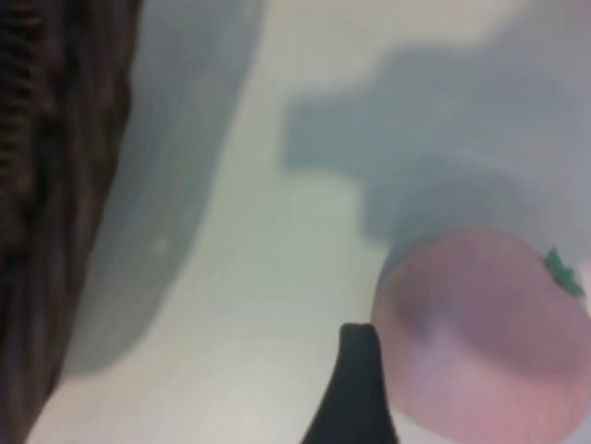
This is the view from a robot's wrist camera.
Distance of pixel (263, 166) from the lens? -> 0.18 meters
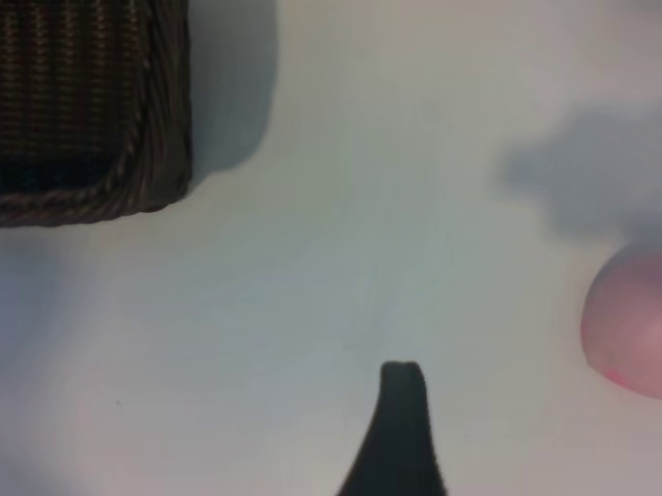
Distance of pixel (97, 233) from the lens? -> 0.35 meters
